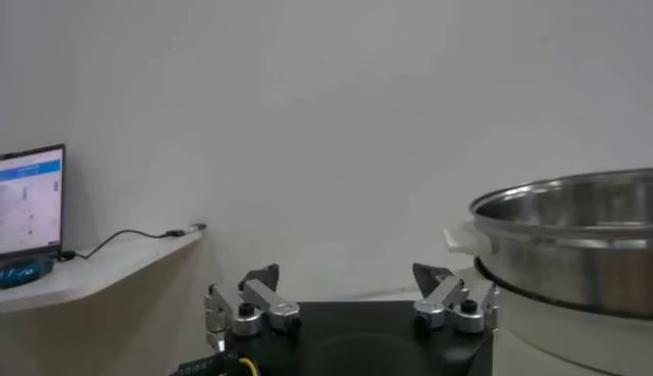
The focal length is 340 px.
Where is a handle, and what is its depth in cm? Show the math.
Position in the image: (465, 240)
Edge pixels: (447, 245), (486, 236)
Size in the image = √((486 - 447)² + (245 - 236)²) = 40 px
Physical size ≈ 4.2 cm
Distance from the camera = focal length × physical size / size in the image = 340 × 4.2 / 40 = 35.7 cm
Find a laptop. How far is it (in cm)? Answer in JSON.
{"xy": [31, 169], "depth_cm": 72.6}
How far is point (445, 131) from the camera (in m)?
0.683
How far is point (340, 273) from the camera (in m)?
0.736
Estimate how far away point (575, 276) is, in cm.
27.9
